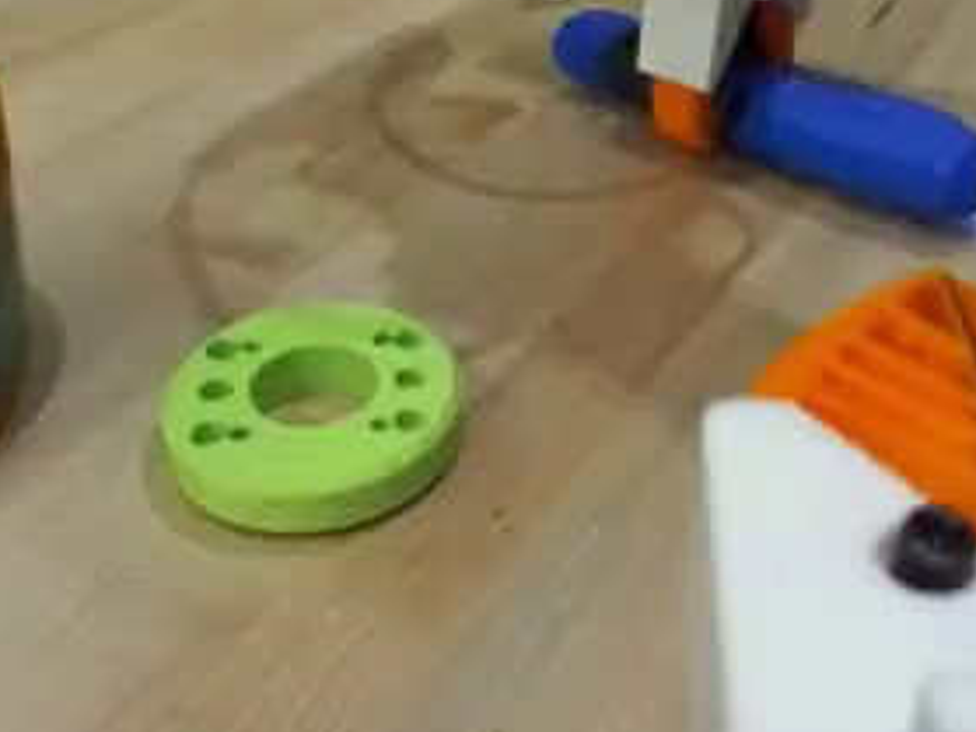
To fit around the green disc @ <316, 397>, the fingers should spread 8.5cm.
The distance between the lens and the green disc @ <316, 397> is 40.4cm.
